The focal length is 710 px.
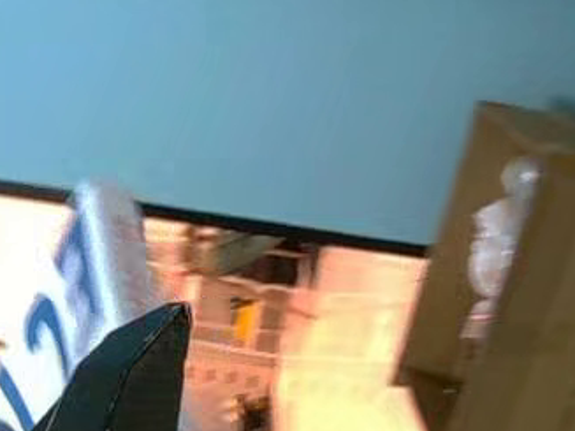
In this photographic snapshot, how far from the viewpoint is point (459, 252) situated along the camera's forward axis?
0.951 metres

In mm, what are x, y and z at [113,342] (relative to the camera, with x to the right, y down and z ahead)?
(-23, 17, 96)

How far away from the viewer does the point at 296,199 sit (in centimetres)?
101.4

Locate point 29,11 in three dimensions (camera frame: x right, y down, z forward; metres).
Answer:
(-0.314, -0.249, 0.906)

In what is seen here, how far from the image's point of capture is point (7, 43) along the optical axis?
0.920 metres

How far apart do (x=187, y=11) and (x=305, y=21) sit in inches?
5.75

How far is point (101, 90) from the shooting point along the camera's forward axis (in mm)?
943

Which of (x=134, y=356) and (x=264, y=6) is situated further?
(x=264, y=6)

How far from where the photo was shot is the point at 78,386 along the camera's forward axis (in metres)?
0.086

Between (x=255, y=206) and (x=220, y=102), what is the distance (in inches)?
6.15

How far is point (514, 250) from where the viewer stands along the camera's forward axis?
757 millimetres

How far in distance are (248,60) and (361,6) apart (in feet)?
0.520

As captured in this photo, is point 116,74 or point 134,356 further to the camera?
point 116,74

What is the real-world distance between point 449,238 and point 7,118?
59.7cm

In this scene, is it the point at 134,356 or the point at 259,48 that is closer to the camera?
the point at 134,356

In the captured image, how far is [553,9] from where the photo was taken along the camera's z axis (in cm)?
91.1

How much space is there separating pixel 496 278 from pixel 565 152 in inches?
7.07

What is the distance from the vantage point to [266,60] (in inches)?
36.56

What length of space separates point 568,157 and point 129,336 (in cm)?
73.9

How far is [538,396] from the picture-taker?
82.0cm

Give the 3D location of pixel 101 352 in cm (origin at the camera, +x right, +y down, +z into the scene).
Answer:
(-2.4, 1.8, 9.4)
